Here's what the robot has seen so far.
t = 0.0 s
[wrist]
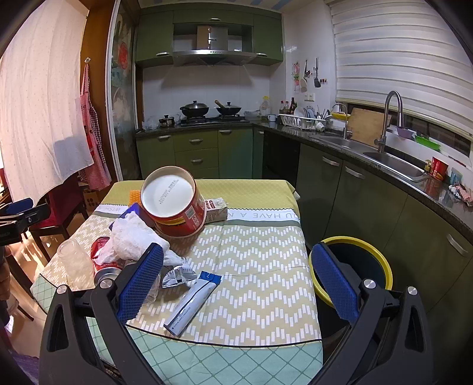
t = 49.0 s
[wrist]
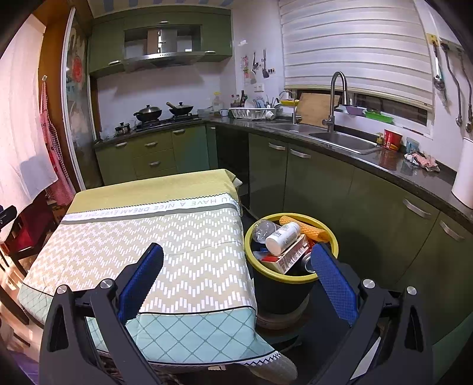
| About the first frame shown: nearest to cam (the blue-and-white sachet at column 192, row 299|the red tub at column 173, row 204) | blue-and-white sachet |
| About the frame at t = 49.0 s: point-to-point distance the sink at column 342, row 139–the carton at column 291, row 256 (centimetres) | 84.8 |
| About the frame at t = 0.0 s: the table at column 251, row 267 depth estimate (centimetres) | 31.3 |
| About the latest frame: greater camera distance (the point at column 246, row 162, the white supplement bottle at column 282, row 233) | point at column 246, row 162 |
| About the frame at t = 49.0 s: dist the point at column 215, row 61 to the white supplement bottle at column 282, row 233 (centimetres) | 254.4 |
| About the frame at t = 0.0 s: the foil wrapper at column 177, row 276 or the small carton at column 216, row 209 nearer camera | foil wrapper |
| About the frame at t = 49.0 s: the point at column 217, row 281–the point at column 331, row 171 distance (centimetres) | 68.4 |
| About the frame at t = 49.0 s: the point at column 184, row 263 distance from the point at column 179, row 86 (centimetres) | 243.0 |
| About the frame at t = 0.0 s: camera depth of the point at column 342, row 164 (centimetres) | 81.9 |
